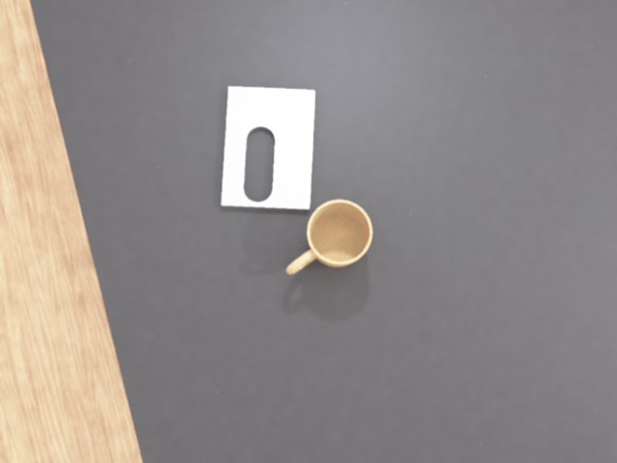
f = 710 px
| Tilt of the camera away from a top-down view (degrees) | 8 |
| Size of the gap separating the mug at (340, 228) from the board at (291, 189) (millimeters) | 16 |
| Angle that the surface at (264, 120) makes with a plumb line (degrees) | 90 |
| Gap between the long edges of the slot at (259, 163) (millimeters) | 41 |
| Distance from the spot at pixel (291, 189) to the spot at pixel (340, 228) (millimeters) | 84 |
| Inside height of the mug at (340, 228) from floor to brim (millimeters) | 71 |
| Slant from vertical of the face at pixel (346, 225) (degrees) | 90 |
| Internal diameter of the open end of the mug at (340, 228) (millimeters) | 76 |
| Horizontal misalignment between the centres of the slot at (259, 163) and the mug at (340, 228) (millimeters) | 145 |
